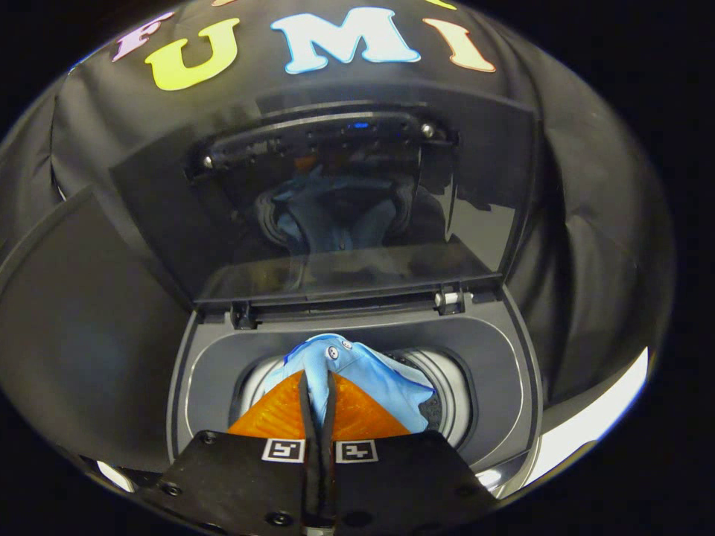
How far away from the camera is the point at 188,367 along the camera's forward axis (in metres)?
0.217

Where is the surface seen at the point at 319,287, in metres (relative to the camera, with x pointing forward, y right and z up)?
(0.280, -0.043, -0.026)

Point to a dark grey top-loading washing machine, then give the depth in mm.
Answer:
(198, 372), 209 mm

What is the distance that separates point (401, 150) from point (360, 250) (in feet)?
0.403

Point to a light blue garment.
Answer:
(362, 376)

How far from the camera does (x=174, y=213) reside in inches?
7.52

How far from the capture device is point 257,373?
27.9cm

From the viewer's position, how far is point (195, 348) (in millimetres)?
236

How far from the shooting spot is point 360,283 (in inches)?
11.11

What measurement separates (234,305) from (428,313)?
23.0 centimetres

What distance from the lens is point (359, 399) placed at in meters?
0.102

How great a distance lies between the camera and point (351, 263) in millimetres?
264

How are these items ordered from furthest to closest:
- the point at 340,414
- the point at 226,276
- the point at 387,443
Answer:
the point at 226,276
the point at 340,414
the point at 387,443

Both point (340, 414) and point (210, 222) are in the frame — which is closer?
point (340, 414)

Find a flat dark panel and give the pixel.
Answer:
(79,327)

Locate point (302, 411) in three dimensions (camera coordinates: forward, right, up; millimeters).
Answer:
(87, -22, -72)

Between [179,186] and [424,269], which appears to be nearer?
[179,186]

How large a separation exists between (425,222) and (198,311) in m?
0.314

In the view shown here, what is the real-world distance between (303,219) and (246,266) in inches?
3.73

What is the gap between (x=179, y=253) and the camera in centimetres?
22.8
